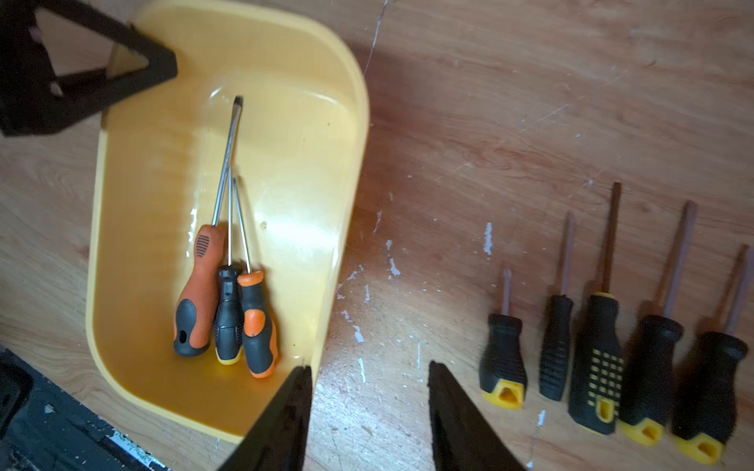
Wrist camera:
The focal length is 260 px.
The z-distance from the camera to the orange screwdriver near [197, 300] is 21.2 cm.
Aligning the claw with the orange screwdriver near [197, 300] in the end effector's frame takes 14.0 cm to the left and 5.3 cm down.
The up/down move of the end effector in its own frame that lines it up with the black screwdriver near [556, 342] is 7.8 cm down.
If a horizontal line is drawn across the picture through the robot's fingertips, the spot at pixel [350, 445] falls below it.
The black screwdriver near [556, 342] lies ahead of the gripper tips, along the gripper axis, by 8.8 cm.
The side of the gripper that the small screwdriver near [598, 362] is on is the right.
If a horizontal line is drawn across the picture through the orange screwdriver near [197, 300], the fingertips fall below it.
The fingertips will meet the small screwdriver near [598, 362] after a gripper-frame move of 16.7 cm to the right, 8.0 cm down and 7.3 cm forward.
